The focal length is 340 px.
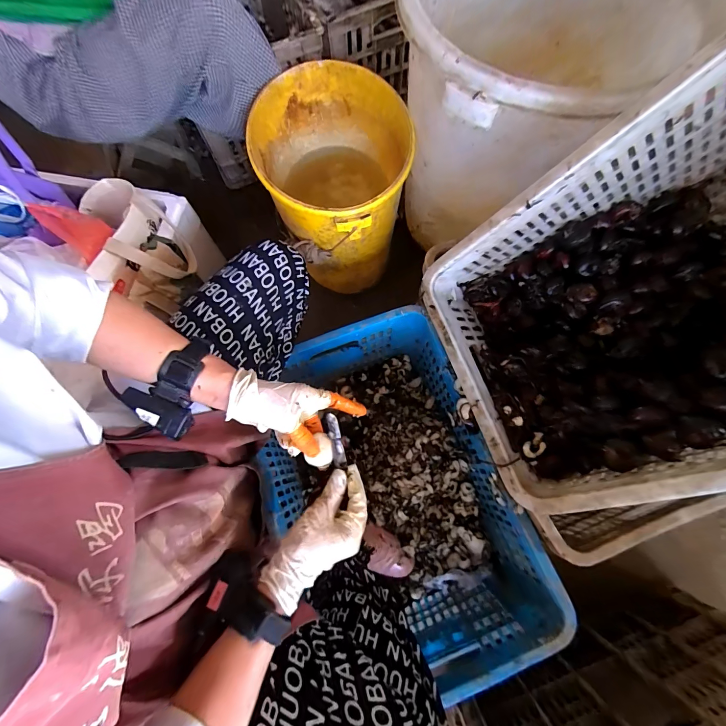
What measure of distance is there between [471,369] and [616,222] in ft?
0.962

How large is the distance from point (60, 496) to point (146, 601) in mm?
147

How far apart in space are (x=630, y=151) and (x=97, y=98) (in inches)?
35.19

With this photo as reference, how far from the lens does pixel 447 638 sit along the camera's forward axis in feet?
1.656

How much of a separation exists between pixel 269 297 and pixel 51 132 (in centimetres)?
70.0

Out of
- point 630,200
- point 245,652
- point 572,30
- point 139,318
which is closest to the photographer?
point 245,652

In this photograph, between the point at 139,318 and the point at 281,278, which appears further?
the point at 281,278

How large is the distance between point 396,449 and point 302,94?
718 millimetres

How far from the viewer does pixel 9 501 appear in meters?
0.196

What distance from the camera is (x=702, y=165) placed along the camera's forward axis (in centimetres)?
45.6

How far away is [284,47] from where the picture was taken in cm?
68.8

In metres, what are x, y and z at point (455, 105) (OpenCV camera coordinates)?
(0.122, -0.339, 0.444)

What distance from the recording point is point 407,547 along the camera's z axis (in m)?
0.639

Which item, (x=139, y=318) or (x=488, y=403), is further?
(x=488, y=403)

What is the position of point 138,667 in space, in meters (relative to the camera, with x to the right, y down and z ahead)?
(-0.200, 0.272, 0.301)

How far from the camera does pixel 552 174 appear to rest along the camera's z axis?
0.379m

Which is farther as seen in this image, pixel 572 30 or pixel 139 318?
pixel 572 30

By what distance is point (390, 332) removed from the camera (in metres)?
0.607

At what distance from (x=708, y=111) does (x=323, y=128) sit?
65.1cm

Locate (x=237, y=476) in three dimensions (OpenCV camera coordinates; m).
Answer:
(-0.154, 0.140, 0.414)

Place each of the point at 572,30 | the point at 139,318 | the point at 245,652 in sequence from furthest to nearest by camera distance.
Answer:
the point at 572,30 > the point at 139,318 > the point at 245,652

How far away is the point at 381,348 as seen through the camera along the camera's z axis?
26.38 inches

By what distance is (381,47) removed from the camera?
0.775 metres
